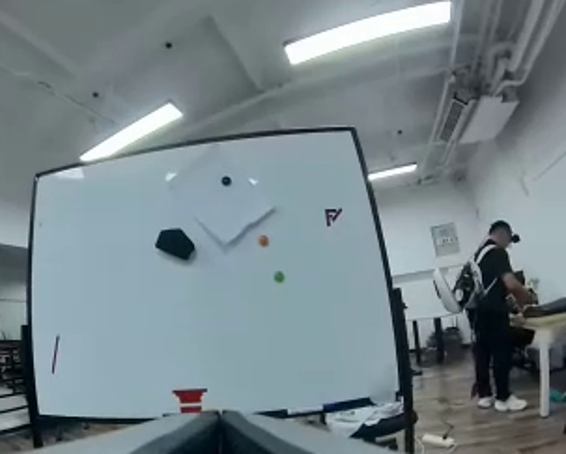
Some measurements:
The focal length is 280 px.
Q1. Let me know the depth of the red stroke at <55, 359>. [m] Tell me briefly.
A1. 0.64 meters or so.

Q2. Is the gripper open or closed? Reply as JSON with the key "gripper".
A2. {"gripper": "closed"}

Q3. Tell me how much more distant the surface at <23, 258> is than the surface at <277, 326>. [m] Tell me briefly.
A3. Estimated 2.47 meters.

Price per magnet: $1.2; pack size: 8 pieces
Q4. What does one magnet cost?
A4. $1.2 per magnet

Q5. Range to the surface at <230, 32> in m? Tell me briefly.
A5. Around 2.53 meters.

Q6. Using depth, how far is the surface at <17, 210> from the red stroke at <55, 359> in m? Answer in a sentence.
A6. My estimate is 3.73 meters.

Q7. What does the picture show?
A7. A large whiteboard with magnets and a sheet of paper on it stands in a room, while a person wearing a backpack stands at a table on the right.

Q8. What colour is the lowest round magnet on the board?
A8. The lowest round magnet is green.

